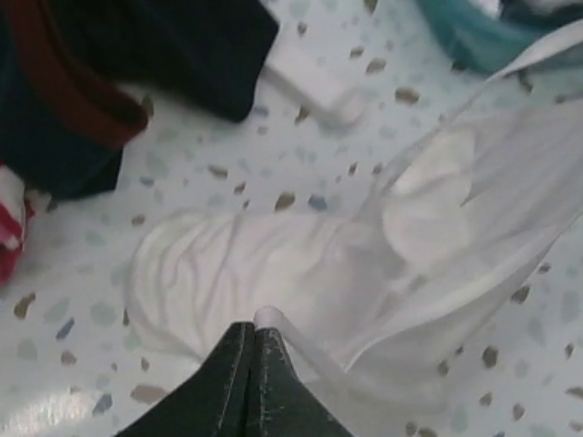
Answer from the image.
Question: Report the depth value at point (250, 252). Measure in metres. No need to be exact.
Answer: 0.40 metres

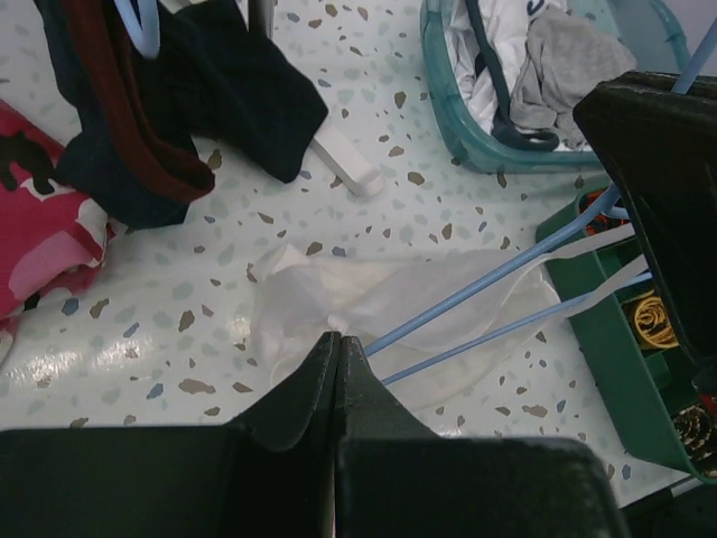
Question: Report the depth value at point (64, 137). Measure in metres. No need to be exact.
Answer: 0.40 metres

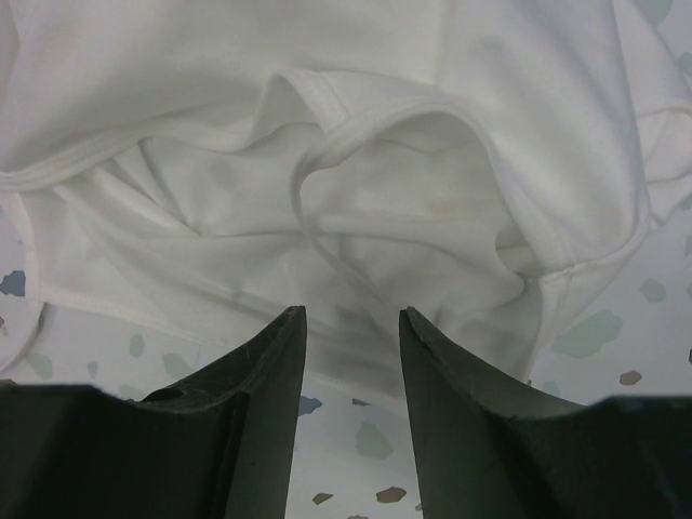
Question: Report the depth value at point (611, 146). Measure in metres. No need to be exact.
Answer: 0.11 metres

